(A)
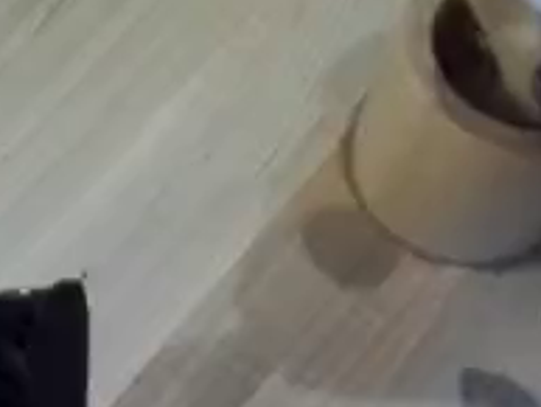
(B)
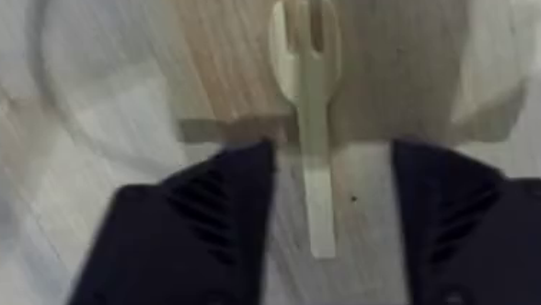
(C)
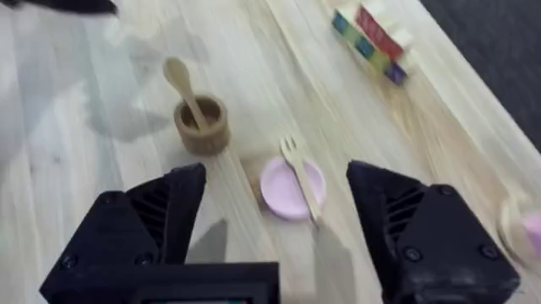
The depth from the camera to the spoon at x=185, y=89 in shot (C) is 33.3 centimeters.
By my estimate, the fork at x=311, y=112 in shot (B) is 19.5 centimeters from the camera.
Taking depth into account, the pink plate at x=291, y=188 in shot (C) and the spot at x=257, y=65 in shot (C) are 19.3 centimeters apart.
